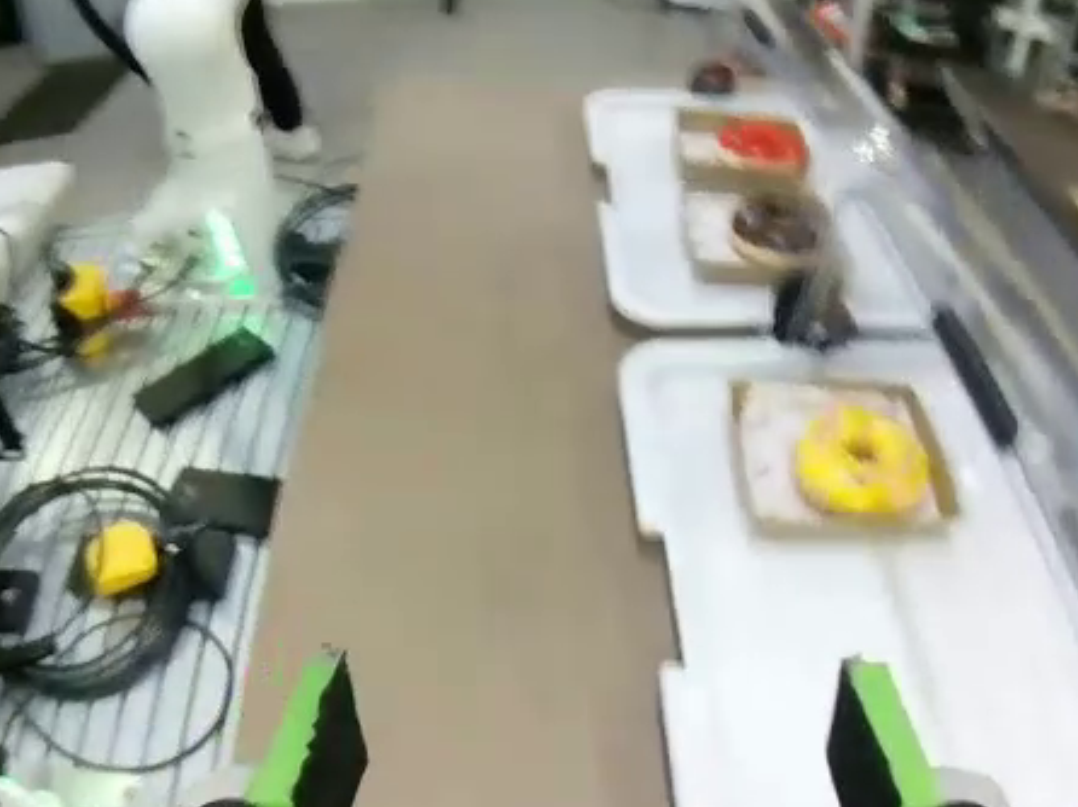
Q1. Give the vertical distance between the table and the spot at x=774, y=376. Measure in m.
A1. 0.016 m

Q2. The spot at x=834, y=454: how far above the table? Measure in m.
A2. 0.035 m

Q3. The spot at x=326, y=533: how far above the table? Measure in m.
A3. 0.000 m

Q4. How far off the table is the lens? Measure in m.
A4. 0.441 m

